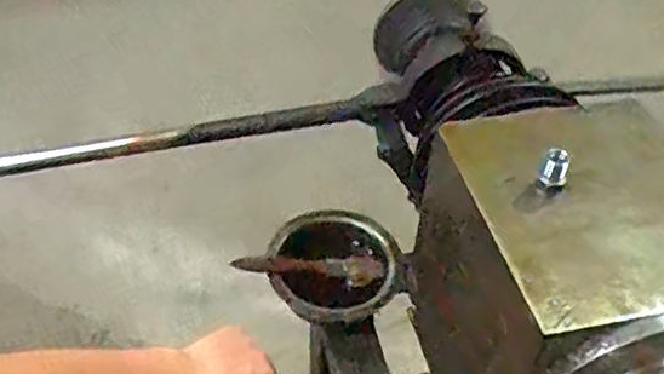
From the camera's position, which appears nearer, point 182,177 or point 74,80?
point 74,80

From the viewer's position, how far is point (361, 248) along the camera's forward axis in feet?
2.377

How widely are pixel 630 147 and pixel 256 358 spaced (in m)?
0.359

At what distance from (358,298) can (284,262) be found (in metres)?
0.084

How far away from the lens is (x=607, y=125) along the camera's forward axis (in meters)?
0.461

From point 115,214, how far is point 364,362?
794mm

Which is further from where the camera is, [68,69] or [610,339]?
[68,69]

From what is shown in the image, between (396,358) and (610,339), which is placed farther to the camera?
(396,358)

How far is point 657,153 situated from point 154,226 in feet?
3.571

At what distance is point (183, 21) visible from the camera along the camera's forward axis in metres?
0.429

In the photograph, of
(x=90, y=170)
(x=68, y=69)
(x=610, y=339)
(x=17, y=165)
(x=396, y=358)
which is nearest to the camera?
(x=610, y=339)

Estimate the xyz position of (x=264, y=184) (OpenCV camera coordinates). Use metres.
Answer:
(-0.137, -0.005, 1.430)

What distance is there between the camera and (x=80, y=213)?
1316 mm

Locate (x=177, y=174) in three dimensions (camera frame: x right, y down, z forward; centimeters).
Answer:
(-29.1, -2.3, 132.0)

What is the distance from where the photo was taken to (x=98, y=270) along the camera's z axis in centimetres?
138.2

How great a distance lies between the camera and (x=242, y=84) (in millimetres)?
550

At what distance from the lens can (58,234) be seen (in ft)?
4.312

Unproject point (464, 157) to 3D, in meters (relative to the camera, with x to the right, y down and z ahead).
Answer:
(0.092, -0.020, 0.486)

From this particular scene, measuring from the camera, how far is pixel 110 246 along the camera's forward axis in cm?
137.1

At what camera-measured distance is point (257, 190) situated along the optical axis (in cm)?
143.5

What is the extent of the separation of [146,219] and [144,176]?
104mm

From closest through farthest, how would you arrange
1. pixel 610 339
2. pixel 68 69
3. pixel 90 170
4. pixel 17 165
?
pixel 610 339
pixel 68 69
pixel 17 165
pixel 90 170

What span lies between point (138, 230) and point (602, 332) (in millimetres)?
1116
